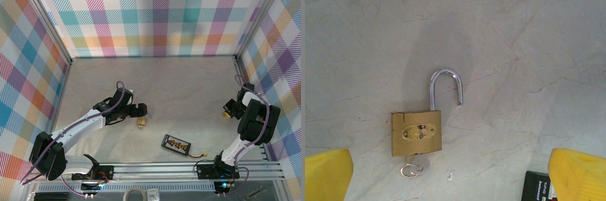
[INFO] gripper line to the key seen at (415, 167), vertical (wrist cam): 0.093 meters down
[INFO] fingertip-to-padlock seen at (415, 132) distance: 0.104 meters
[INFO] required lateral move for the key seen at (415, 167): left
[INFO] end effector to the key seen at (415, 167) axial: 0.078 meters
